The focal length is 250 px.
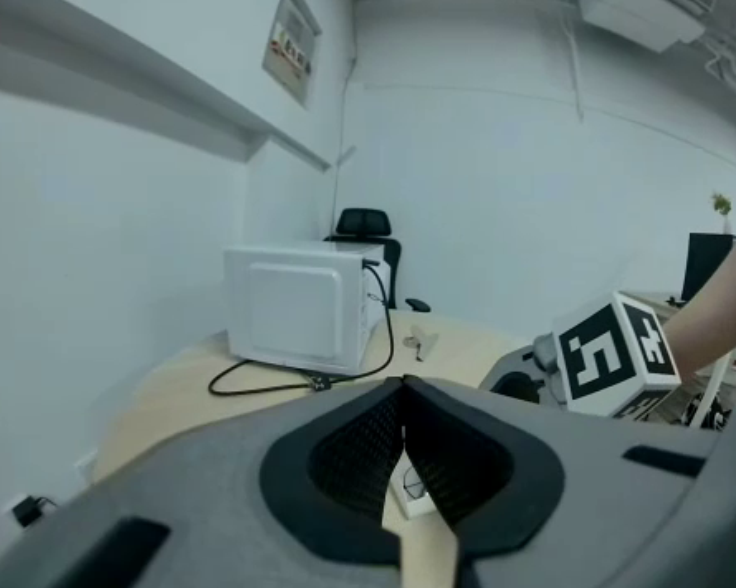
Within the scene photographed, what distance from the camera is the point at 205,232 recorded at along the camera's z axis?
86.3 cm

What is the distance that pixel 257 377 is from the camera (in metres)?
0.501

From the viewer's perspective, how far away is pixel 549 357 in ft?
0.568

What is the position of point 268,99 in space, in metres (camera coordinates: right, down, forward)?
(-0.424, -0.766, 0.805)

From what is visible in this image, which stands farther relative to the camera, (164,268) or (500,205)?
(500,205)

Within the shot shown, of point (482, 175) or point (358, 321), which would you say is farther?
point (482, 175)

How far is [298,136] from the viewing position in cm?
108.1

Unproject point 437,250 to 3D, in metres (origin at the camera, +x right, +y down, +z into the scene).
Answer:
(0.458, -0.284, 1.590)

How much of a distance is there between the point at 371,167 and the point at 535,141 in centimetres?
114.6

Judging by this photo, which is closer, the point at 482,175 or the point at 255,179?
the point at 255,179

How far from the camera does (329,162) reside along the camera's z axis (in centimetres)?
148.4

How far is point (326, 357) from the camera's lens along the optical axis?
50.0cm

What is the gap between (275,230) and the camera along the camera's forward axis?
1190mm

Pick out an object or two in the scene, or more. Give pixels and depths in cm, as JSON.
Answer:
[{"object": "wall sign", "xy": [291, 45], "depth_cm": 85.4}]

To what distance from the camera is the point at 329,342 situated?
490mm

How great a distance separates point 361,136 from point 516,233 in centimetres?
125.2

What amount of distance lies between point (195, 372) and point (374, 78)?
1.935 metres

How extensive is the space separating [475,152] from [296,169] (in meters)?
1.130
